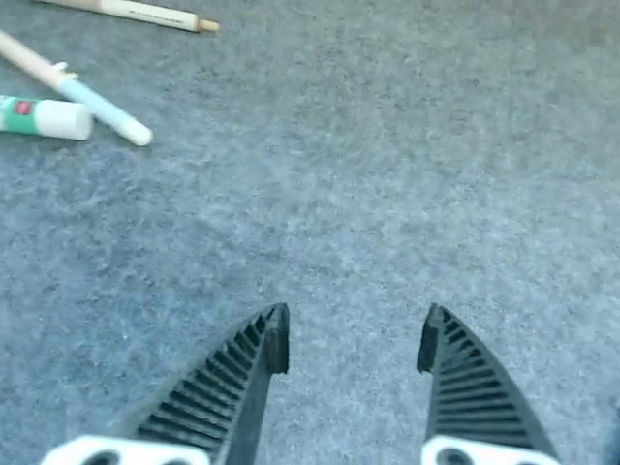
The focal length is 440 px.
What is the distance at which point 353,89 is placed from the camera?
0.921 ft

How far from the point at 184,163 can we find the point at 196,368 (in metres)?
0.168

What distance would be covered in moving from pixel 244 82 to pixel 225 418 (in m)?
0.229

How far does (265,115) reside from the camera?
0.264 m

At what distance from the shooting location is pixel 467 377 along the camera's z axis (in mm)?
96

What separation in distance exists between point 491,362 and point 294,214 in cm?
15.5

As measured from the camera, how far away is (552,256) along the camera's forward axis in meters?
0.245

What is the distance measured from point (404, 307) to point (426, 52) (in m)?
0.184

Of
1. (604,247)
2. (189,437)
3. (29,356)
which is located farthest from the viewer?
(604,247)

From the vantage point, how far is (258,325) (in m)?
0.118

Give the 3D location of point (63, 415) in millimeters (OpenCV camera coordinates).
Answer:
(-108, 76, 183)

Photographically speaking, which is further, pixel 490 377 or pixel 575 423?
pixel 575 423

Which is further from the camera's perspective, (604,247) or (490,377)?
(604,247)

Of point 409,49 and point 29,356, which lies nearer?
point 29,356

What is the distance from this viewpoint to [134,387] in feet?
0.634

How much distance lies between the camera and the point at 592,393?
215 millimetres

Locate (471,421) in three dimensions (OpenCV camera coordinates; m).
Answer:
(0.028, 0.036, 0.084)

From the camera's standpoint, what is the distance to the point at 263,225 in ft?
0.769

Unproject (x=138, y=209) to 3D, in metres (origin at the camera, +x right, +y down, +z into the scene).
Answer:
(-0.097, -0.012, 0.230)

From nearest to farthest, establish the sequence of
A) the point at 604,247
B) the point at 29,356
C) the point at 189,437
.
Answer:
1. the point at 189,437
2. the point at 29,356
3. the point at 604,247

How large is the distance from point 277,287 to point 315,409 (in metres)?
0.061

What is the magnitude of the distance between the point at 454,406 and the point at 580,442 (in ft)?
0.539

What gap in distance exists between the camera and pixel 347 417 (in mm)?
200
